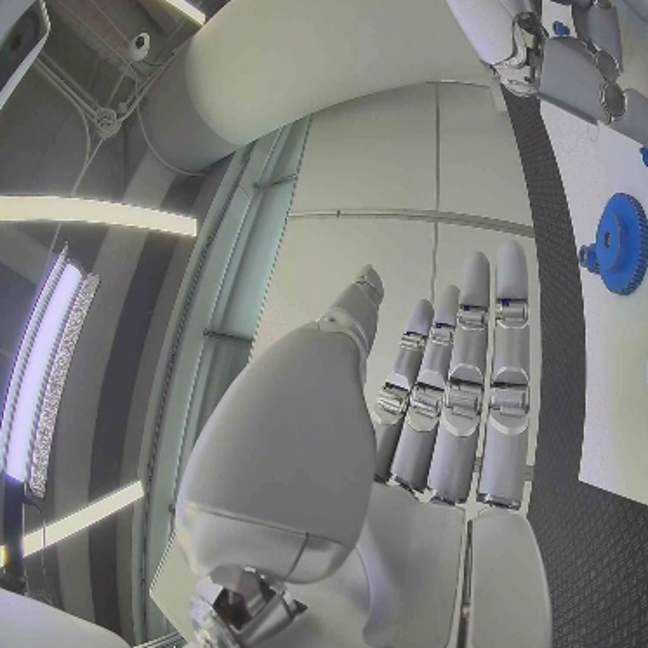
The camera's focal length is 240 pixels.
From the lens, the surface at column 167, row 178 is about 181 centimetres away.
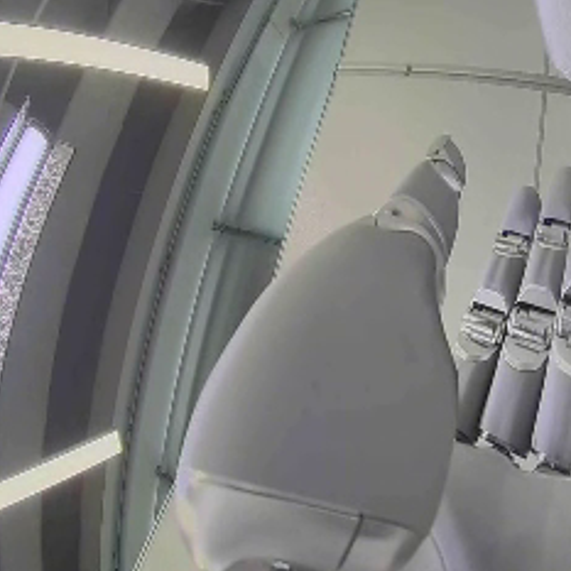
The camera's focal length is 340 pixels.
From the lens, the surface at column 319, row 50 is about 171 centimetres away.
